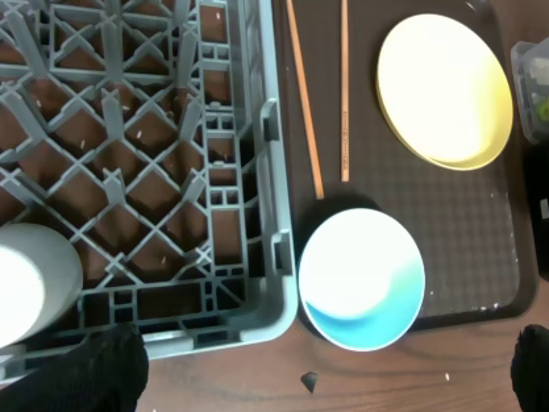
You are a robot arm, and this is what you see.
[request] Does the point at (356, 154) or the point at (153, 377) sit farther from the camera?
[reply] the point at (356, 154)
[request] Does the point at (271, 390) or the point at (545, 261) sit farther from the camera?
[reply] the point at (545, 261)
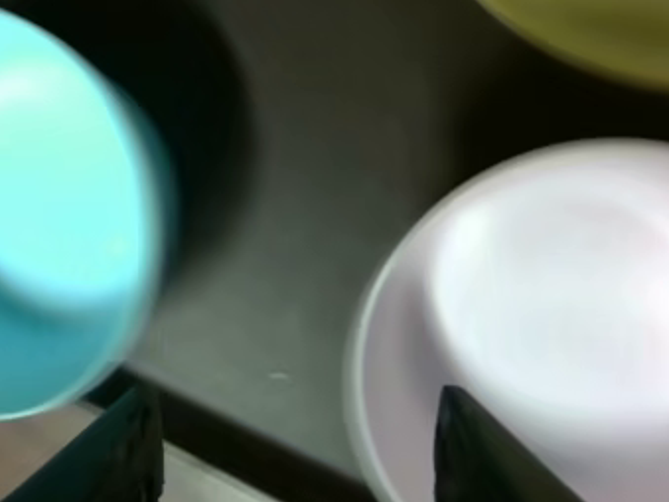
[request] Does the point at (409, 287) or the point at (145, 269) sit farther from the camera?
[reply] the point at (409, 287)
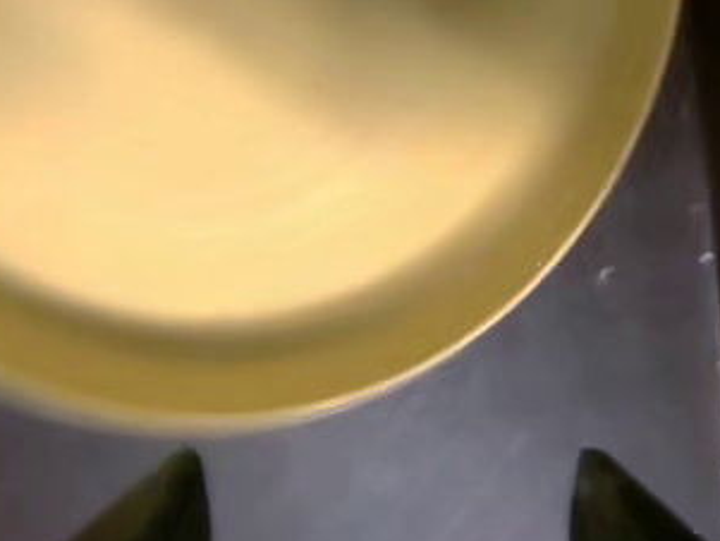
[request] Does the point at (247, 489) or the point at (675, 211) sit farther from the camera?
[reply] the point at (247, 489)
